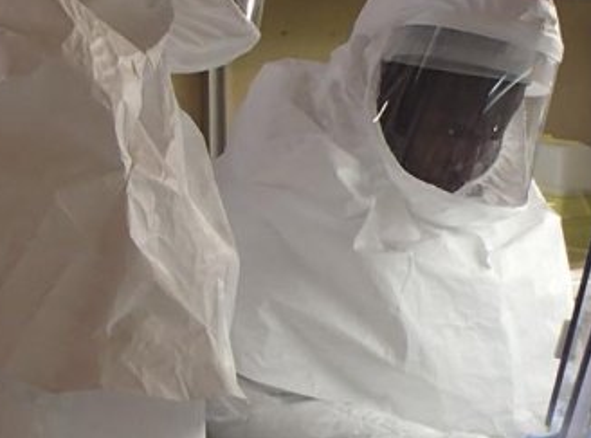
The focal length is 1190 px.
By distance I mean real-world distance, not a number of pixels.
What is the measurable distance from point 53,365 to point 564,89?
8.91ft

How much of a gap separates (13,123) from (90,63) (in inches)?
3.0

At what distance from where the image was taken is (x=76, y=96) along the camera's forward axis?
92 centimetres

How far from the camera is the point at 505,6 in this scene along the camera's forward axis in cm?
159

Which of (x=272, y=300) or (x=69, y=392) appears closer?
(x=69, y=392)

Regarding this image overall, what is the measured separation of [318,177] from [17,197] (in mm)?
683

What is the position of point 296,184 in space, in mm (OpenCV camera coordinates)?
(2, -45, 1564)

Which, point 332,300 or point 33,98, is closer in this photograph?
point 33,98

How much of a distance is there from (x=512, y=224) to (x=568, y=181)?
129 centimetres

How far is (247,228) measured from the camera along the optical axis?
5.15ft

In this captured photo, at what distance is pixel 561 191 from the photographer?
295 cm

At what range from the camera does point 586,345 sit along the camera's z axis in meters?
1.10

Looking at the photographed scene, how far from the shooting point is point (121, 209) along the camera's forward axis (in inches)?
36.7

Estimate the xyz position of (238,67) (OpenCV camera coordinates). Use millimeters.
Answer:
(-134, -363, 2885)

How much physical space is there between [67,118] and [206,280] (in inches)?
7.2

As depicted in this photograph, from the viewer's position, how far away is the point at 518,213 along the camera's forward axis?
68.2 inches

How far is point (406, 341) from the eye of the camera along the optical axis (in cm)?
153

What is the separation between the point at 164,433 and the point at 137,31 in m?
0.37

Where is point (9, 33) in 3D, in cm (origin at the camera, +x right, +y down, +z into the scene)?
(-21, -14, 92)

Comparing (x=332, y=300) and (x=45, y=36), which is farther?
(x=332, y=300)

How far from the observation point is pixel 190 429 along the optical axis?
1139mm
